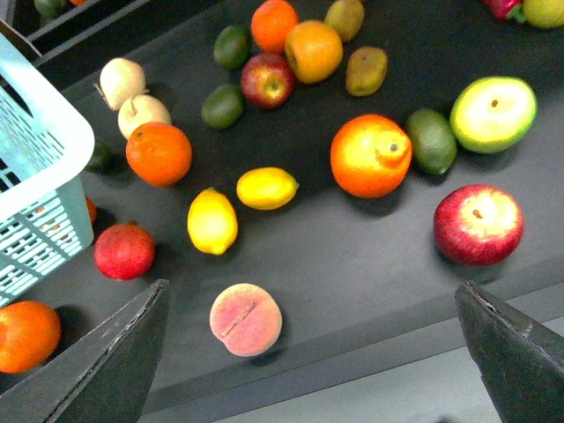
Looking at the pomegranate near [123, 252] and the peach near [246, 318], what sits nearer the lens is the peach.
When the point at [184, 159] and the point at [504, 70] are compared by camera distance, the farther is the point at [184, 159].
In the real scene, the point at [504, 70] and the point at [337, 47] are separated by twenty-one centimetres, point to point.
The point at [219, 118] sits fifty-two centimetres from the camera.
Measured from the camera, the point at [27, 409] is six centimetres away.
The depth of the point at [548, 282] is thirty-two centimetres.
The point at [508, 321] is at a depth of eight centimetres.
